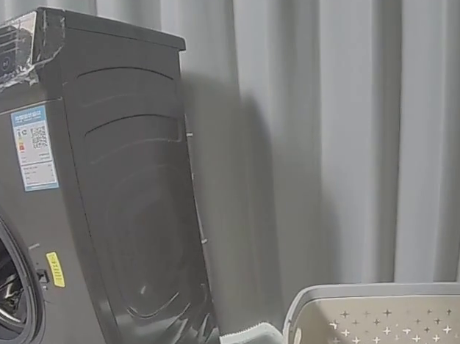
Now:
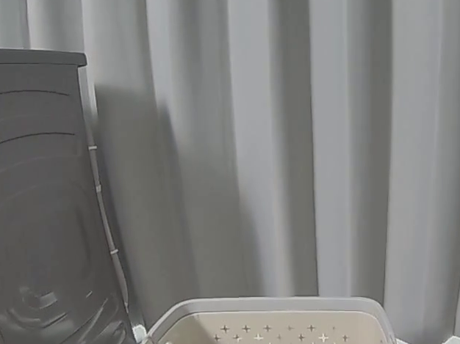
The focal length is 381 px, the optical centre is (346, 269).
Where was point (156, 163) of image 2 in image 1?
[238, 155]
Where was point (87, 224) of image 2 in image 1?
[184, 212]
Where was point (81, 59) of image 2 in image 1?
[180, 43]
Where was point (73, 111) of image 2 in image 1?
[174, 95]
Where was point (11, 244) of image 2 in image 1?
[125, 228]
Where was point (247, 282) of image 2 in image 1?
[323, 274]
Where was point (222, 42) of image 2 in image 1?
[313, 38]
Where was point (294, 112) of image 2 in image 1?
[387, 110]
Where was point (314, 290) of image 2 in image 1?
[390, 282]
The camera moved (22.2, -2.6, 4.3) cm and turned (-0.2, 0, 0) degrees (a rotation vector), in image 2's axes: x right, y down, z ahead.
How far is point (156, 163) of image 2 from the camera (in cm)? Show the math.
Same point in image 1: (238, 155)
Lens distortion: too large to triangulate
Estimated depth ≈ 94.5 cm
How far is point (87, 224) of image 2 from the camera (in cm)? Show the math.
Same point in image 1: (184, 212)
Lens distortion: too large to triangulate
Estimated depth ≈ 74.1 cm
